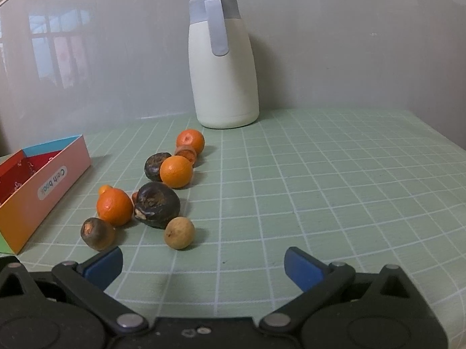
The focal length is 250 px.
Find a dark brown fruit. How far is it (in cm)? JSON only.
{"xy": [157, 206], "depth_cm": 22.3}
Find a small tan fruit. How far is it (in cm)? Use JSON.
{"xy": [179, 233], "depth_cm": 19.2}
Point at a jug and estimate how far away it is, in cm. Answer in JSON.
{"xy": [220, 55], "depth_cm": 33.6}
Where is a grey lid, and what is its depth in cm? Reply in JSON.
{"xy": [198, 13], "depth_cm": 35.0}
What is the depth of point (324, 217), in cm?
20.7
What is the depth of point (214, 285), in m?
0.17
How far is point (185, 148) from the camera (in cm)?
32.0
